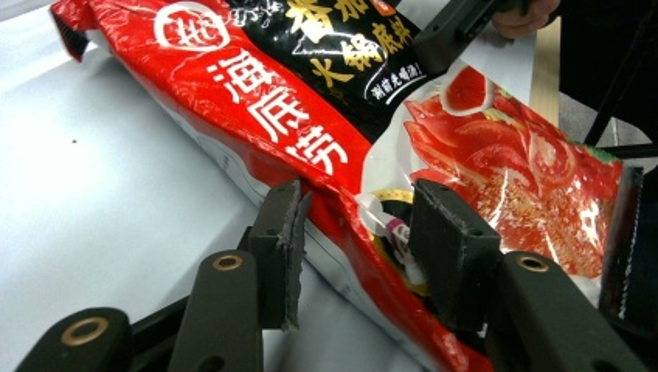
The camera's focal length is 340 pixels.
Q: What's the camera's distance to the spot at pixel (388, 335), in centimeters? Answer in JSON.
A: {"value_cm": 11.7}
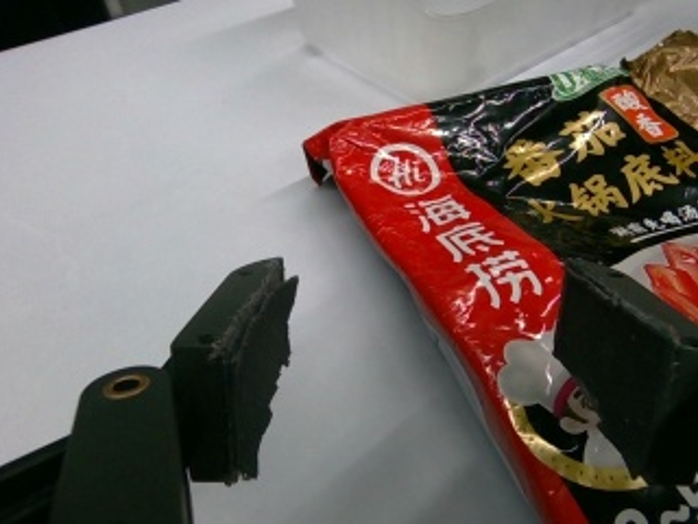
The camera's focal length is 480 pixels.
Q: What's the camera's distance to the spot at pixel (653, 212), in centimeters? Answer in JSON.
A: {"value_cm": 16.0}
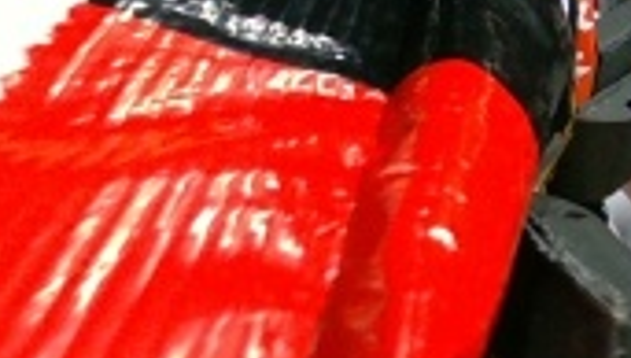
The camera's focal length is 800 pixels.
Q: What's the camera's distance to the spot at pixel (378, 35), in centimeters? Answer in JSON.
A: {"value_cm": 8.0}
